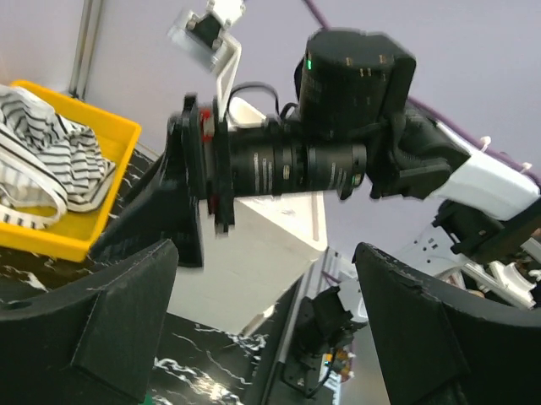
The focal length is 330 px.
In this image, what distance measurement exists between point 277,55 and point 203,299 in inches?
20.51

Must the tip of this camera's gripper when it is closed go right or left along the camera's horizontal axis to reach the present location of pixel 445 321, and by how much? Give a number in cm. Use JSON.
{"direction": "right", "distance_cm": 4.4}

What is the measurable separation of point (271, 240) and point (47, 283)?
0.340 meters

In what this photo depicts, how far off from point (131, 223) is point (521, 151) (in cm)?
79.3

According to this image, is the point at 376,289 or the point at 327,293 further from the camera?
the point at 327,293

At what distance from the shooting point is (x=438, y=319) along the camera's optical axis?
8.1 cm

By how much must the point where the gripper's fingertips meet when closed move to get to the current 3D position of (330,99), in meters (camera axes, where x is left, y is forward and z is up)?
(-0.038, 0.052, 0.084)

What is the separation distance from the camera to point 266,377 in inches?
21.69

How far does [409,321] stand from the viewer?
0.097 m

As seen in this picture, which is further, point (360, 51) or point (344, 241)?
point (344, 241)

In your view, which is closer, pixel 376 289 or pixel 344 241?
pixel 376 289

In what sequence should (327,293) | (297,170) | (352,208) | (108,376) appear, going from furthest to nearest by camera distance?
(352,208) > (327,293) > (297,170) > (108,376)

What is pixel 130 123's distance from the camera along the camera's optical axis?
74.5cm

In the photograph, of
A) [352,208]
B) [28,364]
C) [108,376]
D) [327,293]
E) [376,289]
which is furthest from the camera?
[352,208]

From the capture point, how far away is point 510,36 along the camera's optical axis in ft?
1.957

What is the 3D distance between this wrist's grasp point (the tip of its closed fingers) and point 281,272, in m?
0.326

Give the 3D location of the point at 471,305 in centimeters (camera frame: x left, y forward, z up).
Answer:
(-4.8, 7.9, -2.4)

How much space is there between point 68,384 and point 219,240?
14.47 inches

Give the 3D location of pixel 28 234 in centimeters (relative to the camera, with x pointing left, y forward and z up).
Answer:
(34.0, 45.5, -4.0)

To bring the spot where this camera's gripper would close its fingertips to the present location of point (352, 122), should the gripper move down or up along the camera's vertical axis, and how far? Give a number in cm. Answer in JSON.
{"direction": "up", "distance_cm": 7.3}

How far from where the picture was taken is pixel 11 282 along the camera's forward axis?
0.457m

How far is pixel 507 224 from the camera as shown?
0.400m

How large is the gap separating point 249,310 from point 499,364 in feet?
1.614

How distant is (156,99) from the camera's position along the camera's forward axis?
2.707 feet

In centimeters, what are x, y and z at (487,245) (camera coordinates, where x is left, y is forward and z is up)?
(-27.4, 41.4, -5.0)

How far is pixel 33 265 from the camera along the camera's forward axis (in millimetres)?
487

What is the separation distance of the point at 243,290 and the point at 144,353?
0.394 meters
